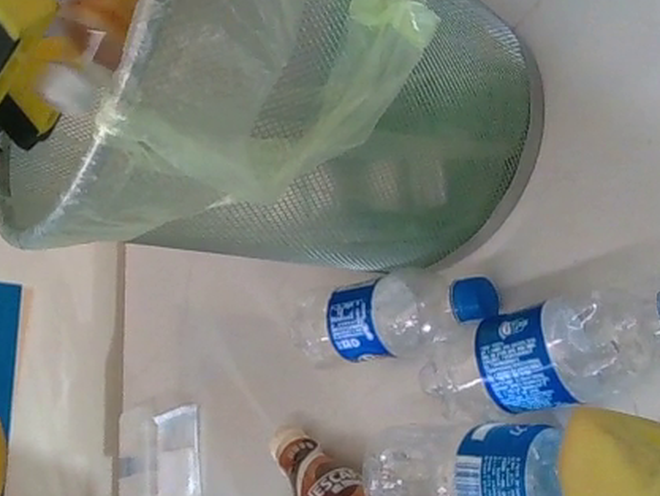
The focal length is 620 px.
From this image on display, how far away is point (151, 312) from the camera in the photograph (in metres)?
0.812

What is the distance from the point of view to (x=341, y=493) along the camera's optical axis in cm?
43.2

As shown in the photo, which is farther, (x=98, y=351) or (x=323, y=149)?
(x=98, y=351)

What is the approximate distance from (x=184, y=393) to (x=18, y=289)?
0.329 meters

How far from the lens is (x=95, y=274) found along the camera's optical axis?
0.940 metres

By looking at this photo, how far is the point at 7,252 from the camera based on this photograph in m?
0.858

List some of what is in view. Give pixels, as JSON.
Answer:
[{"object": "small clear plastic case", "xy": [159, 460]}]

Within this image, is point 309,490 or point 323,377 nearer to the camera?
point 309,490

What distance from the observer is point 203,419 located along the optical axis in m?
0.671

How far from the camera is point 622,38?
38.5 centimetres

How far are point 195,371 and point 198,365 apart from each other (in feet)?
0.033

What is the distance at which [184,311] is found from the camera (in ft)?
2.439

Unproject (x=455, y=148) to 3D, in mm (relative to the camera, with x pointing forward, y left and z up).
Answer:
(362, -71, 58)

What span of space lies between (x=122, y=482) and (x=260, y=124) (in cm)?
65.6

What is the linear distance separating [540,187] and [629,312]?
118 mm

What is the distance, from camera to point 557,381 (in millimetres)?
329

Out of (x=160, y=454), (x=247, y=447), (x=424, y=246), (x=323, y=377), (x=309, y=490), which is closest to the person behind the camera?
(x=424, y=246)

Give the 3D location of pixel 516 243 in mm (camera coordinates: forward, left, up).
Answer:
(418, -121, 4)
